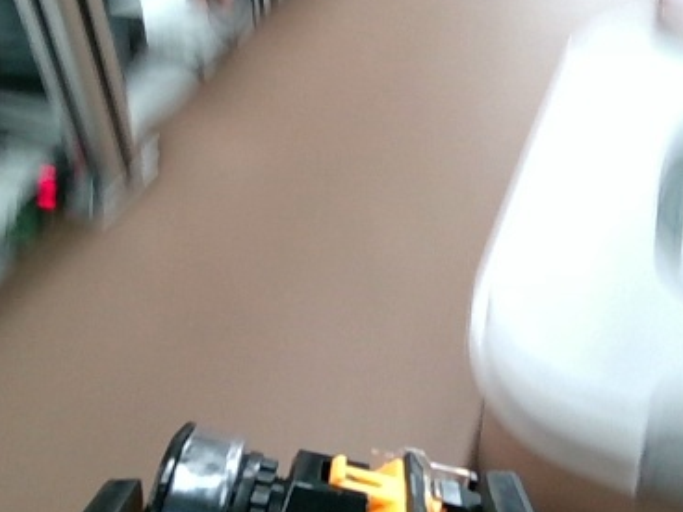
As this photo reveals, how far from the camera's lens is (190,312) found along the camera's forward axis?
548 millimetres

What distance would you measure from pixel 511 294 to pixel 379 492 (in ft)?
0.69

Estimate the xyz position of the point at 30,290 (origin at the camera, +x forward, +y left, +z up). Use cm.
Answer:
(55.8, 23.9, -2.6)

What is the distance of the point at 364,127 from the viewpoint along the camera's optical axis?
27.94 inches

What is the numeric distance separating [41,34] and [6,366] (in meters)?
0.23

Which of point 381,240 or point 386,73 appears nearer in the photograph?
point 381,240

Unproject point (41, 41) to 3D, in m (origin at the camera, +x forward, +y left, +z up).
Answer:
(0.485, 0.203, 0.145)

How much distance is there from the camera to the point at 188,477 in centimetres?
13.4

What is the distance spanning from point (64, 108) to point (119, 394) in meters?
0.21

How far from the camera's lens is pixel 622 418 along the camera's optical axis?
0.30m

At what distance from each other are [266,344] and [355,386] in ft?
0.24

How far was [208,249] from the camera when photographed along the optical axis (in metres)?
0.59

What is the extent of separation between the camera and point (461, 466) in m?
0.46

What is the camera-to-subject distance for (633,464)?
302 millimetres

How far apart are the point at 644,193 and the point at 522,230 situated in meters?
0.07

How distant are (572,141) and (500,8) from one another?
55.2 centimetres

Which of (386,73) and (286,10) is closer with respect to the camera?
(386,73)

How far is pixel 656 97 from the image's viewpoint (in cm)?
41.6

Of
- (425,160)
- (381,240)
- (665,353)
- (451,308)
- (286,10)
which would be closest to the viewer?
(665,353)

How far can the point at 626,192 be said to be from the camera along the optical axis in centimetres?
36.4

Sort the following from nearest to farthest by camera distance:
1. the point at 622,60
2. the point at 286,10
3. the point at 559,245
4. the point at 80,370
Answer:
the point at 559,245
the point at 622,60
the point at 80,370
the point at 286,10

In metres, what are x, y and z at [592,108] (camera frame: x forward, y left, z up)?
(0.409, -0.146, 0.085)

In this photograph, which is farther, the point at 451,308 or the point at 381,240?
the point at 381,240
